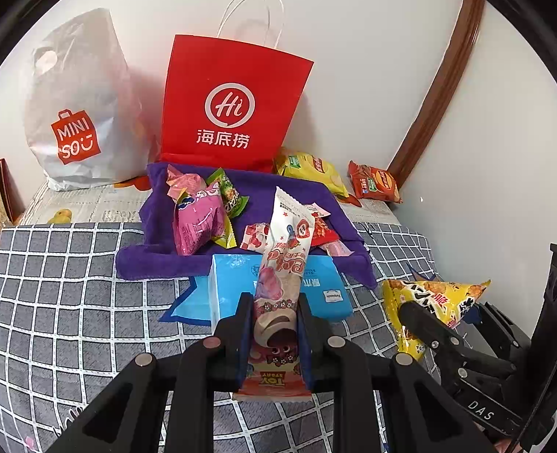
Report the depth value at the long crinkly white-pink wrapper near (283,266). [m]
0.117 m from the camera.
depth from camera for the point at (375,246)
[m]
Estimated at 0.437 m.
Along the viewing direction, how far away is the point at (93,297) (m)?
Approximately 0.190 m.
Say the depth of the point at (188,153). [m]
Depth: 0.378 m.
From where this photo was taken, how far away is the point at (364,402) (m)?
I'd estimate 0.044 m.
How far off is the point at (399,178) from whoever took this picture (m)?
That's 0.693 m.
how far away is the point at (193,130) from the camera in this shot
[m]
Roughly 0.350 m from the viewpoint.
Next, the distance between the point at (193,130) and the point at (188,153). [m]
I'd say 0.047 m.
